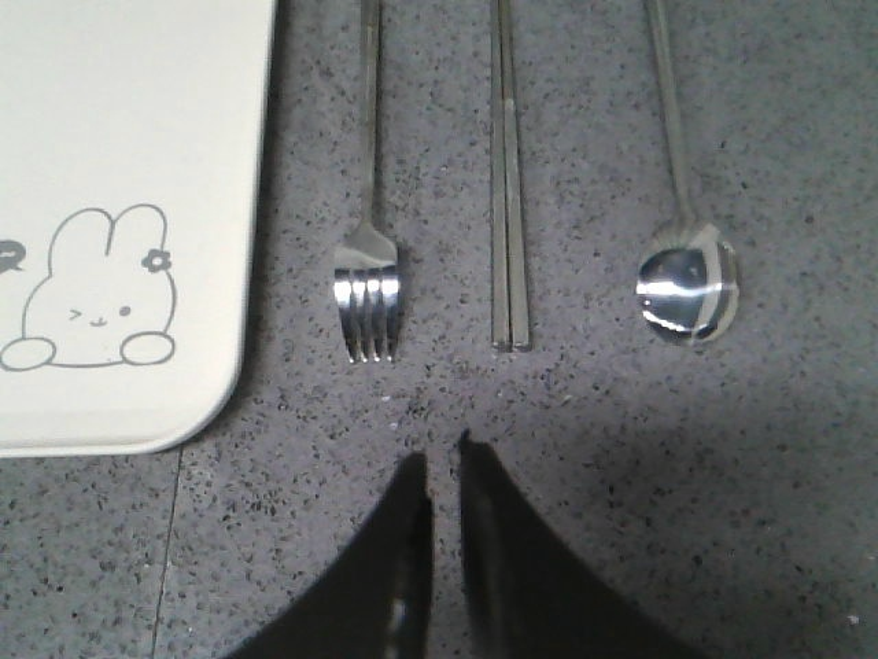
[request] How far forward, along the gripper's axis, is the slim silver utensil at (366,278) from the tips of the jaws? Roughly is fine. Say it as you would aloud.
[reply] Fourteen centimetres.
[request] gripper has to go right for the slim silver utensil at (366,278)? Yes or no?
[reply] No.
